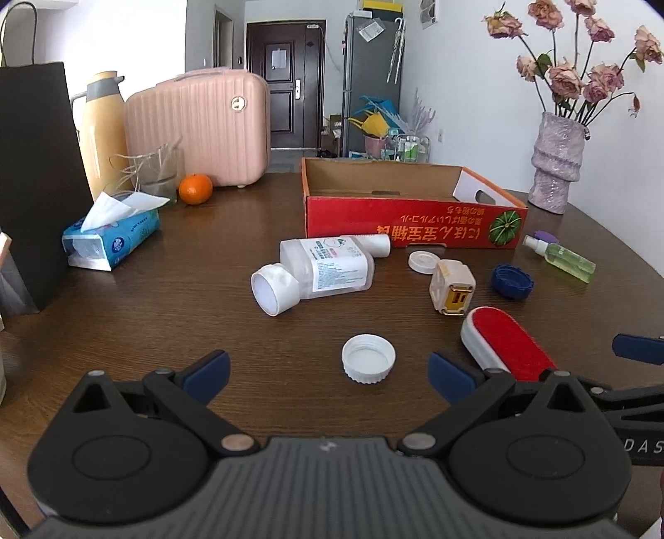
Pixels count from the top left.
direction to move the tissue pack to reach the red box @ (411, 202), left or right: right
Horizontal move in the image needed to bring the tissue pack to the white lid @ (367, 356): right.
the depth move for the red box @ (411, 202) to reach the white lid, relative to the camera, is closer
compared to the white cap @ (275, 289), the tissue pack is more to the left in this shot.
